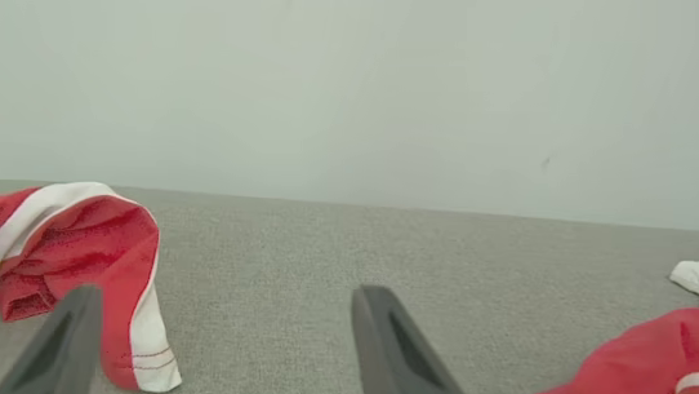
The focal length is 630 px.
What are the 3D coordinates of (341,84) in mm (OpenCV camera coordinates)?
(-10, -98, 579)

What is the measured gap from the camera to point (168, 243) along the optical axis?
361 mm

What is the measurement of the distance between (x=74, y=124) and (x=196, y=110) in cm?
11.3

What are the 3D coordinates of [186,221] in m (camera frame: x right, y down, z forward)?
(-0.104, 0.014, 0.393)

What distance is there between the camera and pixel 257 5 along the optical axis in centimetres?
54.2

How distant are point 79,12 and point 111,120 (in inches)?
3.69

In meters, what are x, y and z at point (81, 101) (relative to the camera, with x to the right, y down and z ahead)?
(-0.238, -0.088, 0.540)

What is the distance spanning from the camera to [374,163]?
61.0 centimetres

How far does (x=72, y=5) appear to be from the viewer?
0.513 meters

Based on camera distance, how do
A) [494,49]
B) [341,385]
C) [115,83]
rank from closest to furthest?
[341,385]
[115,83]
[494,49]

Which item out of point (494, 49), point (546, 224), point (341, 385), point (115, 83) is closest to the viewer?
point (341, 385)

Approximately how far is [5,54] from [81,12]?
0.078 meters

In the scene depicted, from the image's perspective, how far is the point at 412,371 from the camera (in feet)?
0.294

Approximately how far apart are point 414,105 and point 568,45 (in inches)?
5.35

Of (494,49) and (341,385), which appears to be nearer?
(341,385)

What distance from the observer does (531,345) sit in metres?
0.318

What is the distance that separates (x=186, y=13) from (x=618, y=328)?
0.399 metres

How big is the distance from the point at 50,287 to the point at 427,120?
41.0 cm

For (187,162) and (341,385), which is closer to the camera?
(341,385)

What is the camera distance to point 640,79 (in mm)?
625

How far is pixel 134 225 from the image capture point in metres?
0.259

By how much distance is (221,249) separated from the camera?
36.0 centimetres
